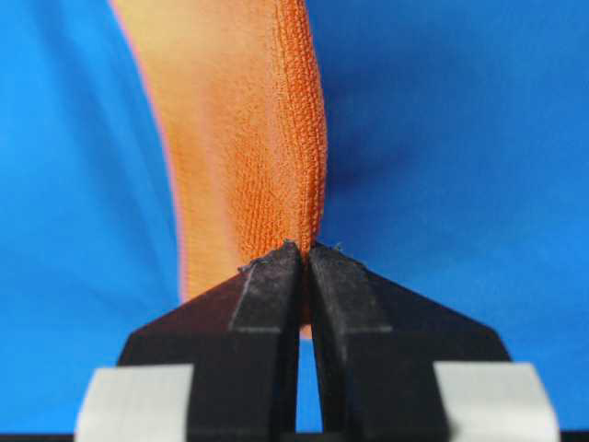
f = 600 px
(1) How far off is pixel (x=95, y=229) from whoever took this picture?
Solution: approx. 29.5 cm
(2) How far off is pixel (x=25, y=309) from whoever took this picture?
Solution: approx. 30.1 cm
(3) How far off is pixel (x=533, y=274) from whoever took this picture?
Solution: approx. 27.9 cm
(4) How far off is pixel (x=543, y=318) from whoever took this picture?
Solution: approx. 27.8 cm
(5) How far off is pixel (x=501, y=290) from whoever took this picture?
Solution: approx. 28.0 cm
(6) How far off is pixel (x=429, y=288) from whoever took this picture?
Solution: approx. 28.4 cm
